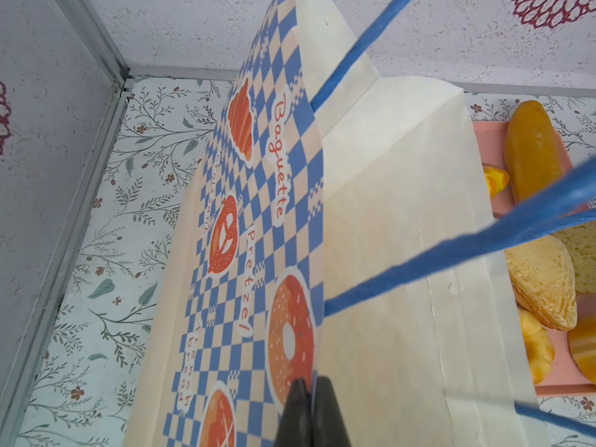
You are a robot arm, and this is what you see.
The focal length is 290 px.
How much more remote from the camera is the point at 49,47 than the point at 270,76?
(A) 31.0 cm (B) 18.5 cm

(A)

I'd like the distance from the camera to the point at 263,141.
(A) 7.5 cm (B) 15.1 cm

(B)

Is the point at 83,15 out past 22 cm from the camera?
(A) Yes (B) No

(A)

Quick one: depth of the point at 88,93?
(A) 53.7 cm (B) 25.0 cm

(A)

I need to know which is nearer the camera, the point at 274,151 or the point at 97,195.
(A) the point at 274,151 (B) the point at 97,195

(A)

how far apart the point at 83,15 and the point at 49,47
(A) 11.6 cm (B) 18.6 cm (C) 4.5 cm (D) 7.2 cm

(D)

